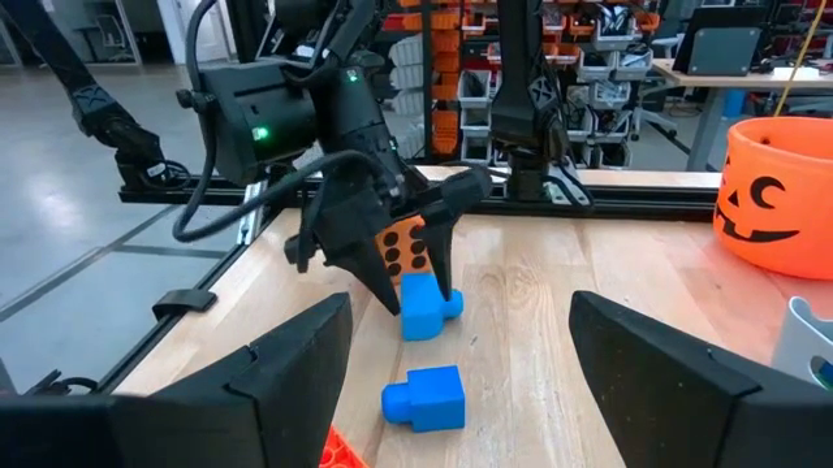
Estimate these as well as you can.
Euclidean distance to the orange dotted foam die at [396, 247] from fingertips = 26.7 cm
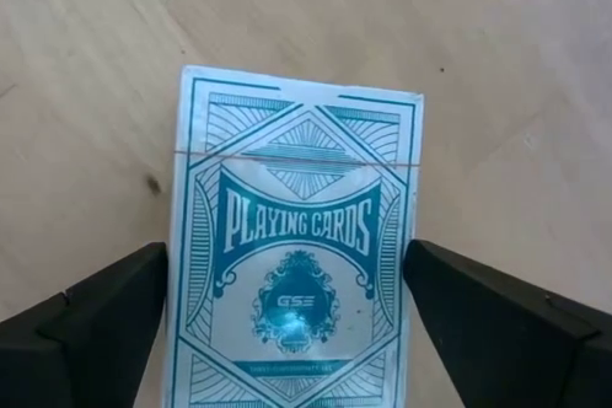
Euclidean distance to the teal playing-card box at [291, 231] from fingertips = 1.1 cm
